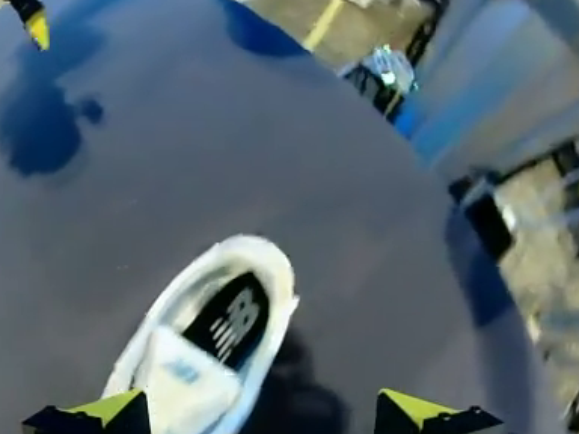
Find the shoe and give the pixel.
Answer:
(208, 357)

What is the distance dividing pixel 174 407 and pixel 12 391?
0.780 feet

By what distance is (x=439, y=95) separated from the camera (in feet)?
2.01

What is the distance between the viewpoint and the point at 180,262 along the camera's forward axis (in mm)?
289

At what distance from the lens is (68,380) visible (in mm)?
229

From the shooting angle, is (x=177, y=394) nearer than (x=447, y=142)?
Yes

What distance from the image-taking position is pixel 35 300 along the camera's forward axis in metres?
0.25

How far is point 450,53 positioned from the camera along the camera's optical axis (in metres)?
0.55

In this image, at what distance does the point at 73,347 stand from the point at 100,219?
0.14 meters

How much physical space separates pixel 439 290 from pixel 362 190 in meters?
0.14

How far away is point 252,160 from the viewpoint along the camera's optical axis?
1.103ft

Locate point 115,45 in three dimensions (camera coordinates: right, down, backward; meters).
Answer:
(-0.242, -0.265, -0.369)

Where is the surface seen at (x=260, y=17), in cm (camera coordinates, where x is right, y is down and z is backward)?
(-3.7, -31.1, -42.0)

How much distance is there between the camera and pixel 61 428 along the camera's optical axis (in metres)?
0.05

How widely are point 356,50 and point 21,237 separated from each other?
66.38 inches

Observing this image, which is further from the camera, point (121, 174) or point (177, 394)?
point (121, 174)

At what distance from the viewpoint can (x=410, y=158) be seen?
0.38m

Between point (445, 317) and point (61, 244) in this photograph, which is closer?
point (61, 244)
